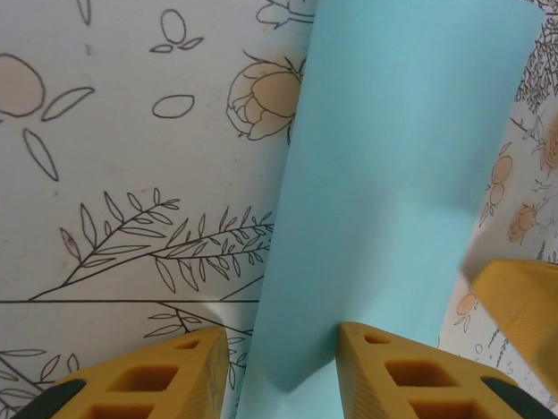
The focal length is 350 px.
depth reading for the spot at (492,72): 11.1 cm
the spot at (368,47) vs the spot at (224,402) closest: the spot at (368,47)
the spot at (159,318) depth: 8.1 cm
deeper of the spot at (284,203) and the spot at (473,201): the spot at (473,201)
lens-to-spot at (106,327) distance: 7.6 cm
